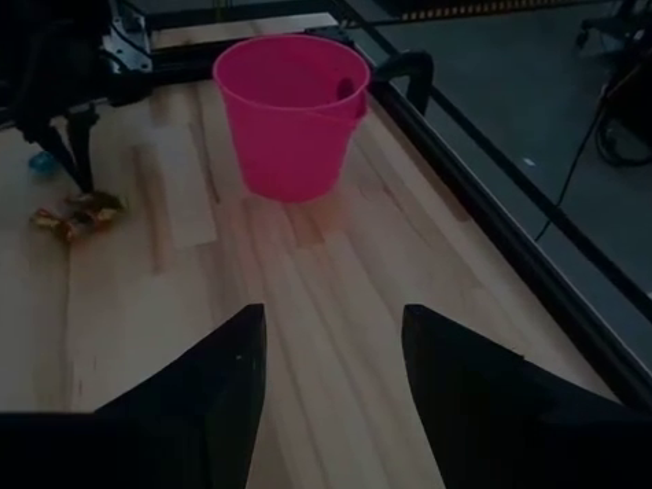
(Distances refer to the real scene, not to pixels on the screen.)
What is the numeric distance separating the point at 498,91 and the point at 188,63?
7.100 ft

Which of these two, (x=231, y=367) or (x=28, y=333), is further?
(x=28, y=333)

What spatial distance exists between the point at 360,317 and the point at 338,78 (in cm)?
25.3

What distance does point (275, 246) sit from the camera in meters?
0.42

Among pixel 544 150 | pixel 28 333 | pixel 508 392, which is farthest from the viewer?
pixel 544 150

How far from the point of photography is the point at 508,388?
0.07m

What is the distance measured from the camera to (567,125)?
221.2 centimetres

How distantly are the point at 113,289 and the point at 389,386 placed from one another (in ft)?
0.79

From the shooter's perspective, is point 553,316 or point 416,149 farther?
point 416,149

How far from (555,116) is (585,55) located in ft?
2.67

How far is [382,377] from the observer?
33.6 centimetres

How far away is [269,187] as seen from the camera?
0.45 meters

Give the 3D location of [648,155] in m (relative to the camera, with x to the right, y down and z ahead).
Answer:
(1.415, -0.390, 2.042)

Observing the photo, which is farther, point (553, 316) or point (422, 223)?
point (422, 223)

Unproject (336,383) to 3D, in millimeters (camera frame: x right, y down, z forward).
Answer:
(8, 103, 329)

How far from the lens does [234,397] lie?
71 mm

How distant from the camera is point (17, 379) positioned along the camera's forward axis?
0.31 meters

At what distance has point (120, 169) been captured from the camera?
1.555 feet

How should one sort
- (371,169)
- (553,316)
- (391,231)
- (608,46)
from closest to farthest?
(553,316), (391,231), (371,169), (608,46)

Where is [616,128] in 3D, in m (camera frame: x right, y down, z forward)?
(1.371, -0.549, 2.186)

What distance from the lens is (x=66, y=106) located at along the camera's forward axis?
378 mm

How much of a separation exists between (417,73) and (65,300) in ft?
1.69

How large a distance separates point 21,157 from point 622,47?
3.15m
